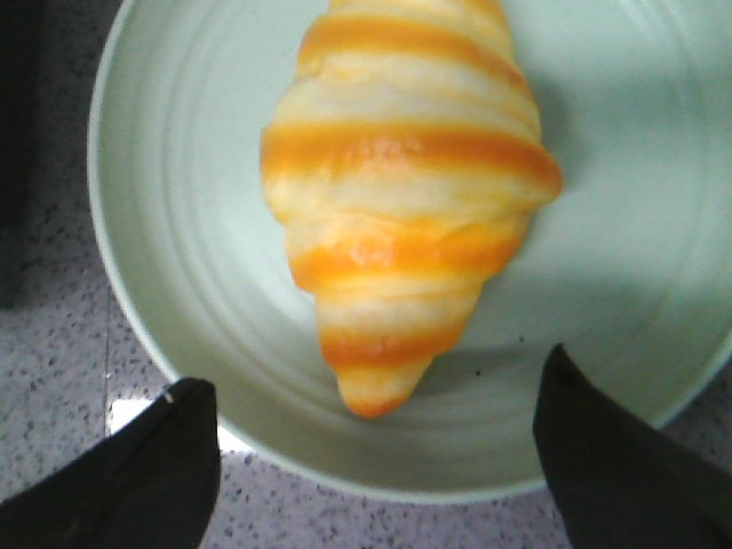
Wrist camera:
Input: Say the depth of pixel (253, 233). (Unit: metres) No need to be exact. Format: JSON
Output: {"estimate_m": 0.19}
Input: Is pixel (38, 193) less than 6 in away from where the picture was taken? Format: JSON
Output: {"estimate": false}
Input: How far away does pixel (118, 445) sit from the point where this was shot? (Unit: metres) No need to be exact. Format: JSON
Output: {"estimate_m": 0.09}
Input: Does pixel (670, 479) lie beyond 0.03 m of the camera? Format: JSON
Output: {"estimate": true}
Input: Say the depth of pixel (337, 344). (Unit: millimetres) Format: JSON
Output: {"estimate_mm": 154}
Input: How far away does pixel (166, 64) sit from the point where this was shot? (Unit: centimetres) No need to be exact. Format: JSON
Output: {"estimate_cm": 18}
